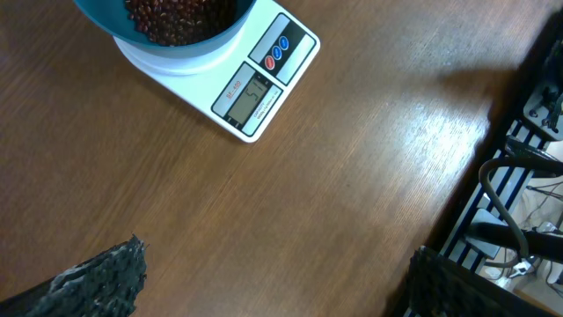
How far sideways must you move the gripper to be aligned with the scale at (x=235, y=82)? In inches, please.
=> Left: 2.0 inches
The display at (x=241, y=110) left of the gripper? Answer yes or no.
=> Yes
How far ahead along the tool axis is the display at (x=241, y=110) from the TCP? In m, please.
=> Roughly 0.241 meters
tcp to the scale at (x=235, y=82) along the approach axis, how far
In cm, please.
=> Roughly 25.3 centimeters
